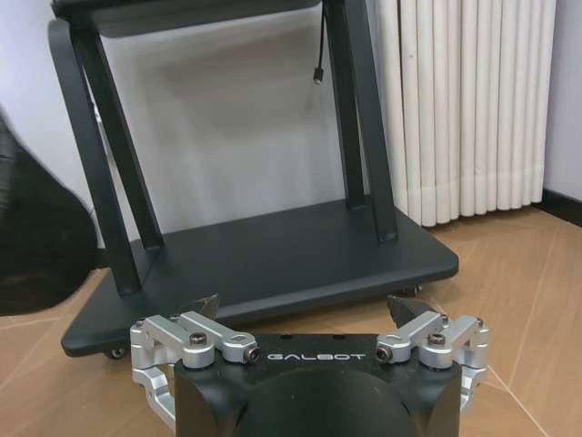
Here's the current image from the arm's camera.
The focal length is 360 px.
Input: How far away from the viewer does the bin at (36, 247) sit?
Output: 14.1 in
Input: Calculate the distance from the spot at pixel (424, 47) to the bin at (36, 247).
Output: 30.7 in
Input: Estimate how far from the lens the spot at pixel (424, 47) is.
Output: 29.6 in
Input: Is the spot at pixel (383, 225) farther from the camera than the spot at pixel (153, 146)?
Output: nope
Input: depth of the spot at pixel (258, 208)
Output: 39.6 in
